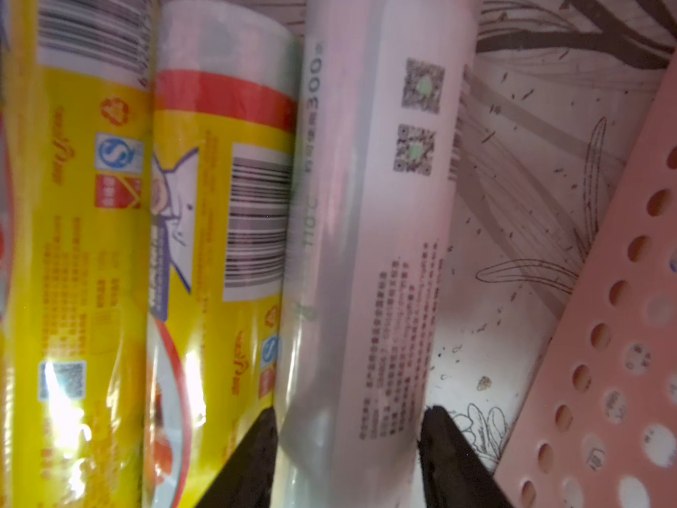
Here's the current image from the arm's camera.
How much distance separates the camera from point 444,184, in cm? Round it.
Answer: Approximately 8 cm
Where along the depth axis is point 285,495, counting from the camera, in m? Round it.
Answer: Approximately 0.10 m
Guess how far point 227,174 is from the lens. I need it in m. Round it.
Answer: Approximately 0.09 m
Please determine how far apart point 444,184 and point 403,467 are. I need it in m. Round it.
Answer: Approximately 0.07 m
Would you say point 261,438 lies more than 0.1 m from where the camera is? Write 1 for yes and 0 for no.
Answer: 0
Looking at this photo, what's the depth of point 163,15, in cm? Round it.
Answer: Approximately 8 cm
